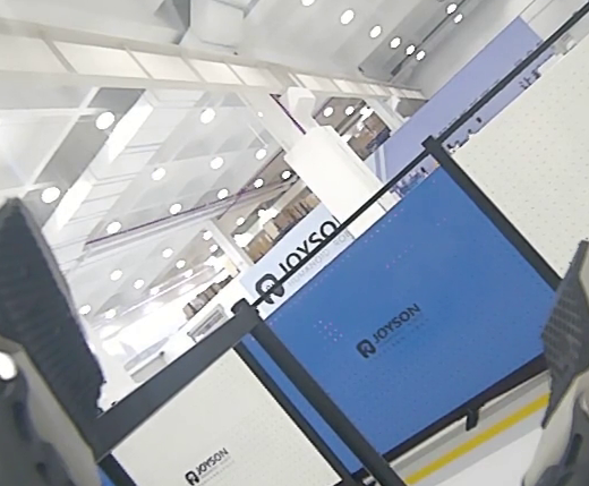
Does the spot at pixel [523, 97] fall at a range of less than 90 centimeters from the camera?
No
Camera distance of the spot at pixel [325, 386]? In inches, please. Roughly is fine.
113 inches
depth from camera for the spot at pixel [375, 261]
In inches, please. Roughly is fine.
104 inches
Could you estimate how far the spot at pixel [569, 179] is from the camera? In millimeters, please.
2247 millimeters
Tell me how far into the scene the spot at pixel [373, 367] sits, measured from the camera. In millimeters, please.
2758 millimeters
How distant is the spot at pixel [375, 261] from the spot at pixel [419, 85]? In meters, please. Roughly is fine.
12.63 meters
